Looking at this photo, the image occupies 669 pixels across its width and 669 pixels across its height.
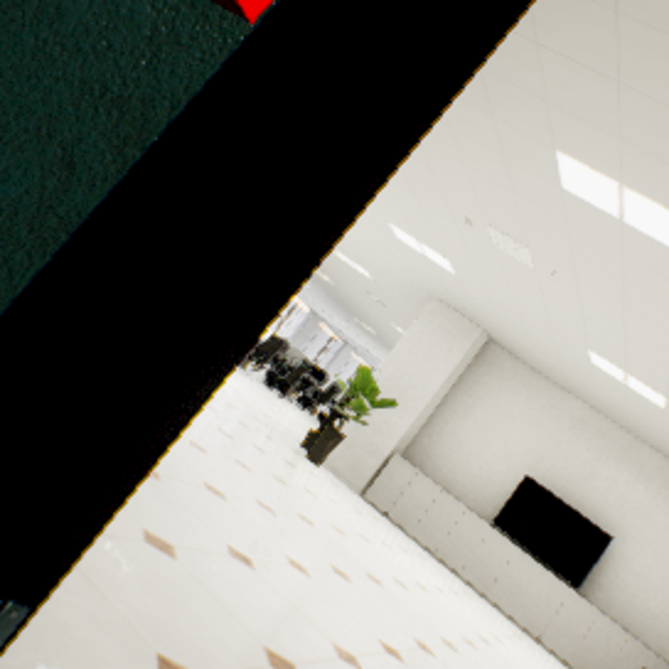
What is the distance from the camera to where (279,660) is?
3.13 m

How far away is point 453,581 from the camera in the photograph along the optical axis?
960cm

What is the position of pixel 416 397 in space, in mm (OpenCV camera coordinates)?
(1281, 926, 11520)

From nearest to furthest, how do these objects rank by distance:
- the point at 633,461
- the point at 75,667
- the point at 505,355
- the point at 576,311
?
the point at 75,667 → the point at 576,311 → the point at 633,461 → the point at 505,355

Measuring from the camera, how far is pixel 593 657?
9418 mm

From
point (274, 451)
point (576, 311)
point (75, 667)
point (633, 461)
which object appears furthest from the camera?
point (633, 461)

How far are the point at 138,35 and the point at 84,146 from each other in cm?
17

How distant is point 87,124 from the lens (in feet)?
3.52

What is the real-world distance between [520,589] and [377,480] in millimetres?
2471

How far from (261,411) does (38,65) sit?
11.8 meters

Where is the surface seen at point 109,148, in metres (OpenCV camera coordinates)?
(-0.27, -0.23, 1.04)

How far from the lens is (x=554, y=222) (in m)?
5.91

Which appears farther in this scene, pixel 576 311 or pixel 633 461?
pixel 633 461

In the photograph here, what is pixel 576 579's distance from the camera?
32.9ft

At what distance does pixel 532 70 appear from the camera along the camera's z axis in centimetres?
423

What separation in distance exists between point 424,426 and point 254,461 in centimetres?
477

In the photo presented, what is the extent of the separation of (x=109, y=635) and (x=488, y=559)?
8585mm

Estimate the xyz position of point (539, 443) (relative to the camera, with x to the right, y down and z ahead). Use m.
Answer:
(3.01, 1.58, 11.03)

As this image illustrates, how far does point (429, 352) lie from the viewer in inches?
460

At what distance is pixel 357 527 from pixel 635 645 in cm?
409

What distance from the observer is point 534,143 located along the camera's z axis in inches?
197

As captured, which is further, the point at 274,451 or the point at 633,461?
the point at 633,461
